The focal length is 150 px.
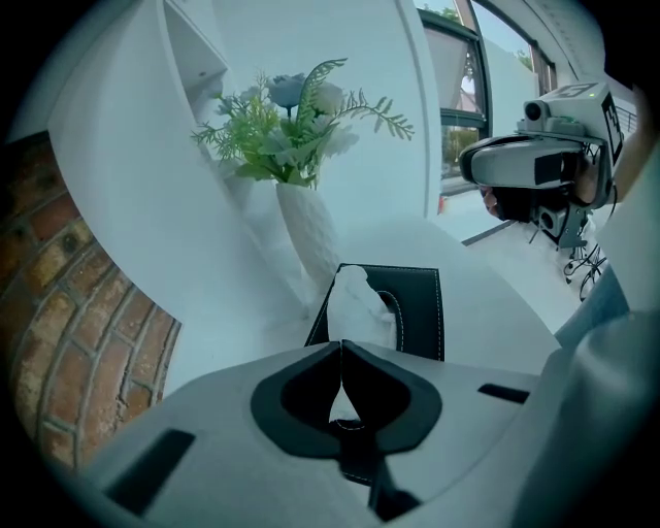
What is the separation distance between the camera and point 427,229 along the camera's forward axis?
0.372m

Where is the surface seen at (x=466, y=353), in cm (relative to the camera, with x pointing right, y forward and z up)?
(19.1, 16.6, -12.9)

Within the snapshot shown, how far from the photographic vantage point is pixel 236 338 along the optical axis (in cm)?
24.6

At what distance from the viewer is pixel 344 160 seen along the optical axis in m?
0.603

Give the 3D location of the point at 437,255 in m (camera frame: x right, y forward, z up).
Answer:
(0.226, 0.303, 0.020)

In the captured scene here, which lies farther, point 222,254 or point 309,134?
point 222,254

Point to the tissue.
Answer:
(356, 304)

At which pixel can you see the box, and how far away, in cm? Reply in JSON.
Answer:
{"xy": [418, 300], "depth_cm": 14.1}

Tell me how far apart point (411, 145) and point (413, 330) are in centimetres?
86.8

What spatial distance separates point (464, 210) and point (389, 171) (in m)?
0.923

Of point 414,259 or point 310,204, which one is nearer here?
point 310,204

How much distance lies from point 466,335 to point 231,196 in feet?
1.142

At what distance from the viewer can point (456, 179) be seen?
114.0 cm

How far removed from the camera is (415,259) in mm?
319

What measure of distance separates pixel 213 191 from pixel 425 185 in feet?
3.227

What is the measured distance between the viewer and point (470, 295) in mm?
219

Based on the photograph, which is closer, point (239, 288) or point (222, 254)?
point (222, 254)

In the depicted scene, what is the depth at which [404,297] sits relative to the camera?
14.7cm

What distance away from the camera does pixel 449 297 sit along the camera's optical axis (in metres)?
0.231
